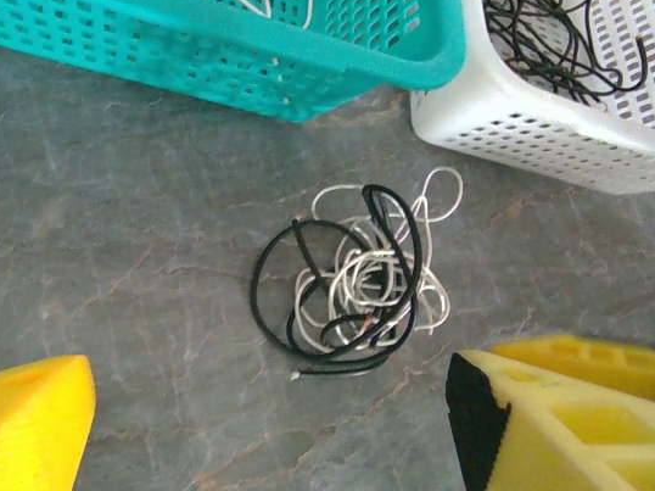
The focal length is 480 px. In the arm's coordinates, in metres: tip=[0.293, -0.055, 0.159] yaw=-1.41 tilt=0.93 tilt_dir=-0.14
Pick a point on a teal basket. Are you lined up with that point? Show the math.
Teal basket: pixel (386, 24)
Going straight down, the gripper lands at: (153, 397)
Error right in the picture: about 0.100 m
Error up in the picture: about 0.187 m
Picture right, in the arm's axes = (cos(yaw), sin(yaw)) = (cos(-1.41), sin(-1.41)) = (0.160, -0.987)
Picture up, in the arm's axes = (-sin(yaw), cos(yaw)) = (0.987, 0.160)
Move = error right * picture right + error up * picture up = 0.100 * (0.160, -0.987) + 0.187 * (0.987, 0.160) = (0.201, -0.069) m
Target = tip + move = (0.293, -0.055) + (0.201, -0.069) = (0.494, -0.124) m
Distance to move = sqrt(0.201^2 + (-0.069)^2) = 0.213 m
Lined up (within 0.02 m)? 0.213 >= 0.02, so no
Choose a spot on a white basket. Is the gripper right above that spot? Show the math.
White basket: pixel (492, 116)
Going straight down, the gripper lands at: (153, 397)
Error right in the picture: about 0.164 m
Error up in the picture: about 0.144 m
Picture right, in the arm's axes = (cos(yaw), sin(yaw)) = (cos(-1.41), sin(-1.41)) = (0.160, -0.987)
Picture up, in the arm's axes = (-sin(yaw), cos(yaw)) = (0.987, 0.160)
Move = error right * picture right + error up * picture up = 0.164 * (0.160, -0.987) + 0.144 * (0.987, 0.160) = (0.168, -0.139) m
Target = tip + move = (0.293, -0.055) + (0.168, -0.139) = (0.461, -0.194) m
Distance to move = sqrt(0.168^2 + (-0.139)^2) = 0.218 m
Lined up (within 0.02 m)? 0.218 >= 0.02, so no
